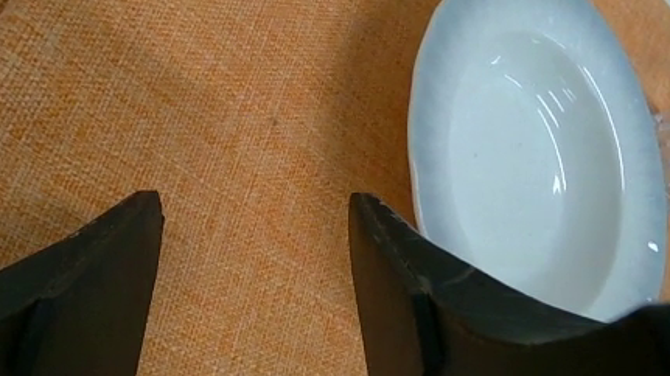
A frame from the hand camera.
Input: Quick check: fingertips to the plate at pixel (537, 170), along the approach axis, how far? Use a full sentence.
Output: Only counting the approach direction, the plate is forward of the fingertip plane by 8.8 centimetres.
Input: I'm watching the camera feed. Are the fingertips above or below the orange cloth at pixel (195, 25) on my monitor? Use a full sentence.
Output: The fingertips appear below the orange cloth at pixel (195, 25) in the image.
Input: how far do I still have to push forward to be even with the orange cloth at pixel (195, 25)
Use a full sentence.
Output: In the gripper's forward direction, the gap from the tips to the orange cloth measures 7.1 centimetres.
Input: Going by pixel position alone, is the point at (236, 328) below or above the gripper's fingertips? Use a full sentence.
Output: In the image, the point at (236, 328) is below the gripper's fingertips.
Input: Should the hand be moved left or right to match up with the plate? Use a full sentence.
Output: To center on the plate, the arm must translate right.
